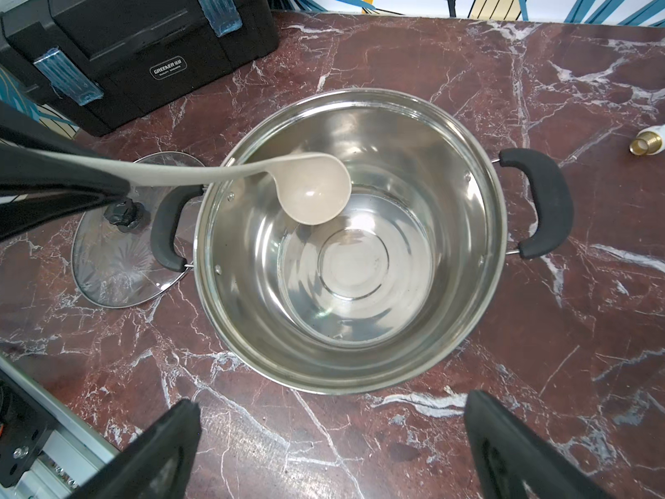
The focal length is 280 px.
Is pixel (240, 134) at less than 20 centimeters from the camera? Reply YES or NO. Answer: NO
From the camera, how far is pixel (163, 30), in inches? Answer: 16.5
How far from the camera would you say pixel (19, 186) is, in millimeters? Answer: 110
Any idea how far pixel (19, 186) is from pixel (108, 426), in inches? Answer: 13.4
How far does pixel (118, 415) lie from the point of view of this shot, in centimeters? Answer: 33.4
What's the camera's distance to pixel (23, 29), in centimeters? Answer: 37.3
